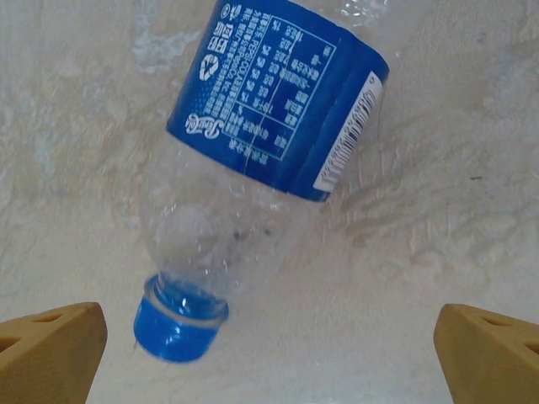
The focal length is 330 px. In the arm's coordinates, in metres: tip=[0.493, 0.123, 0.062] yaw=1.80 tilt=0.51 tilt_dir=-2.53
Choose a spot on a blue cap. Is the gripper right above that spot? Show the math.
Blue cap: at (178, 338)
Spot straight below the gripper: (292, 282)
Error right in the image ≈ -0.034 m
Error up in the image ≈ -0.013 m
Image right, in the arm's axes = (cos(yaw), sin(yaw)) = (cos(1.80), sin(1.80)) = (-0.227, 0.974)
Image up, in the arm's axes = (-sin(yaw), cos(yaw)) = (-0.974, -0.227)
Move = error right · image right + error up · image up = -0.034 · (-0.227, 0.974) + (-0.013) · (-0.974, -0.227) = (0.020, -0.030) m
Target = tip + move = (0.493, 0.123) + (0.020, -0.030) = (0.513, 0.093) m
Distance to move = √(0.020² + (-0.030)²) = 0.036 m
Lined up (within 0.02 m)? 0.036 ≥ 0.02, so no
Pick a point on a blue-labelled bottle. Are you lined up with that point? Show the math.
Blue-labelled bottle: at (285, 80)
Spot straight below the gripper: (292, 282)
Error right in the image ≈ 0.006 m (measured parallel to the ground, though from here the point appears left of the landing spot)
Error up in the image ≈ 0.062 m
Image right, in the arm's axes = (cos(yaw), sin(yaw)) = (cos(1.80), sin(1.80)) = (-0.227, 0.974)
Image up, in the arm's axes = (-sin(yaw), cos(yaw)) = (-0.974, -0.227)
Move = error right · image right + error up · image up = 0.006 · (-0.227, 0.974) + 0.062 · (-0.974, -0.227) = (-0.062, -0.008) m
Target = tip + move = (0.493, 0.123) + (-0.062, -0.008) = (0.431, 0.115) m
Distance to move = √((-0.062)² + (-0.008)²) = 0.063 m
Lined up (within 0.02 m)? 0.063 ≥ 0.02, so no
